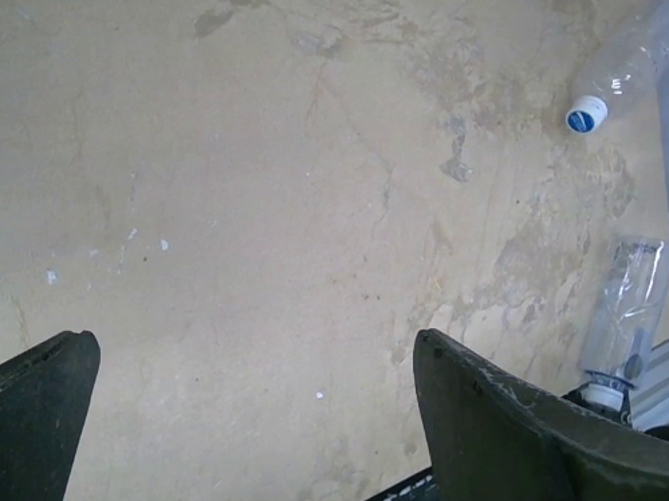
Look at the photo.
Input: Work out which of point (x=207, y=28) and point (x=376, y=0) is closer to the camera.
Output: point (x=207, y=28)
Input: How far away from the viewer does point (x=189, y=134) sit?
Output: ~0.371 metres
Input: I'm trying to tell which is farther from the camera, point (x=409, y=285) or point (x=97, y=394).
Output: point (x=409, y=285)
